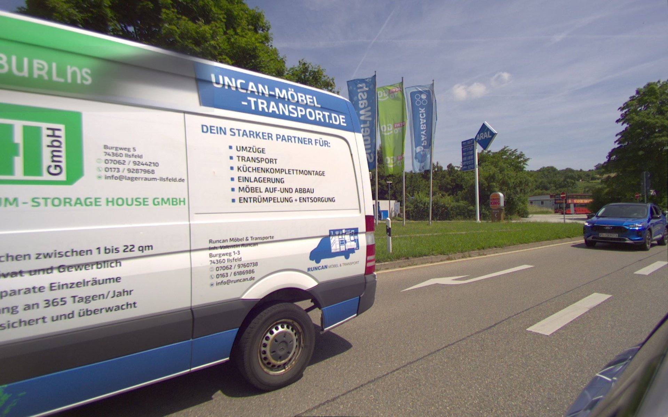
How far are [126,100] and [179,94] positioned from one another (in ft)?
1.16

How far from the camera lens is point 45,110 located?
2004 mm

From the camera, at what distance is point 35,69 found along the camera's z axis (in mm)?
1991

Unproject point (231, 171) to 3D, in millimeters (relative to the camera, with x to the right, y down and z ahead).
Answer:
(-753, -246, 2649)

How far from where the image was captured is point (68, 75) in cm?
208

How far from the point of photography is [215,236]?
252 cm

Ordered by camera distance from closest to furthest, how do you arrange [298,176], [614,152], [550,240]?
[298,176]
[550,240]
[614,152]

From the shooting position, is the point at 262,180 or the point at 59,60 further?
the point at 262,180

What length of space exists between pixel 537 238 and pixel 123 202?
14.9 metres

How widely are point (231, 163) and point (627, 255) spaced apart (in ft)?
42.2

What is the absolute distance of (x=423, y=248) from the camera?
1027cm

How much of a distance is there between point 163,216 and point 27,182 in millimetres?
719

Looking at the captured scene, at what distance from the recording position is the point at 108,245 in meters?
2.10

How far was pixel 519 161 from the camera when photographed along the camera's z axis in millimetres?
49356

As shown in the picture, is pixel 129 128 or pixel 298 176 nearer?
pixel 129 128

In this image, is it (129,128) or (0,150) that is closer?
(0,150)

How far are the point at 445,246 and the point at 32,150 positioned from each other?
34.2 feet

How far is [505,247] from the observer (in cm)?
1183

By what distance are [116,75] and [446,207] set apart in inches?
1411

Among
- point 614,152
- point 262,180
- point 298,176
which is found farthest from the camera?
point 614,152

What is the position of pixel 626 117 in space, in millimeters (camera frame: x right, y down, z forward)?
(34986, -9875, 40658)

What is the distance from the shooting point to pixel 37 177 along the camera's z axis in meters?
1.94

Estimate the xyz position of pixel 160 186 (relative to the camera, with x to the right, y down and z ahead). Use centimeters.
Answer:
(-114, -12, 232)
